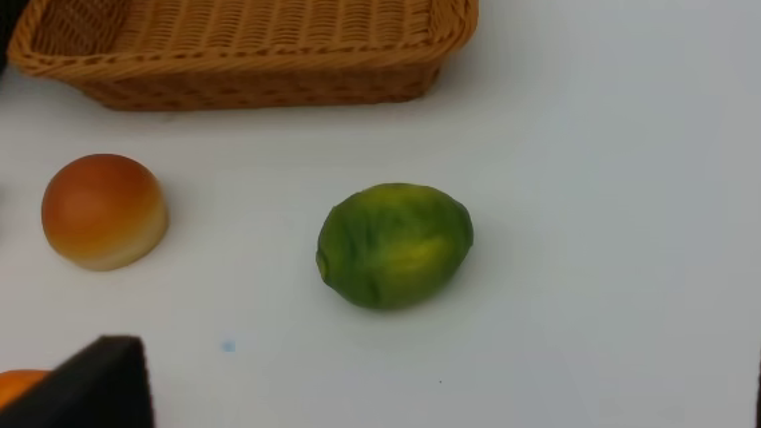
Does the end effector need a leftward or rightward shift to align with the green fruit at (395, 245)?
Left for the green fruit at (395, 245).

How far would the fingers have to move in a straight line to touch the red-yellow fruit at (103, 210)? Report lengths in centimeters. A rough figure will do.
It's 36 cm.

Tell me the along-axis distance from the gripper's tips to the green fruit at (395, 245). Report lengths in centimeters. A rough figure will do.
About 25 cm, forward only.

